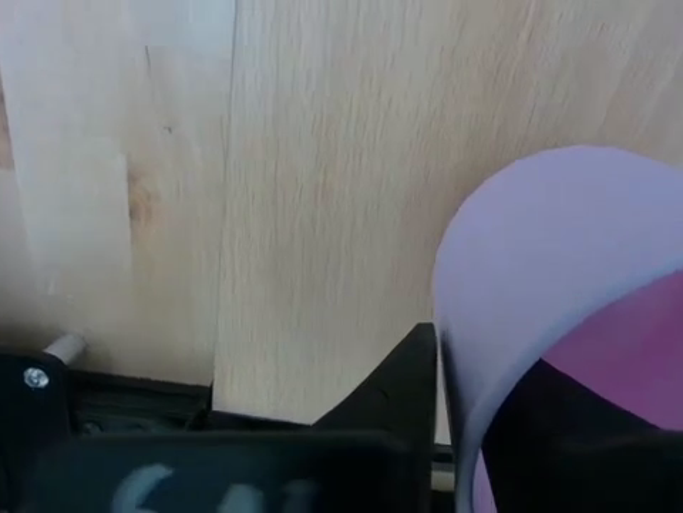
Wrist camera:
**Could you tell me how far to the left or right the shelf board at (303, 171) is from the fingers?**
4.4 cm to the left.

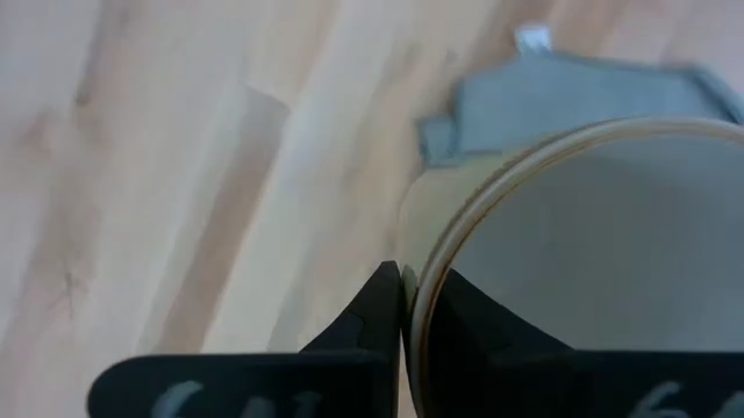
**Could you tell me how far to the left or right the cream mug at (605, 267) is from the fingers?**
6.4 cm to the right.

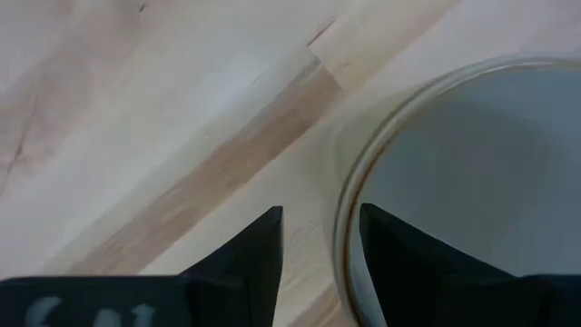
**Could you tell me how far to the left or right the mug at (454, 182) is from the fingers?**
9.1 cm to the right.

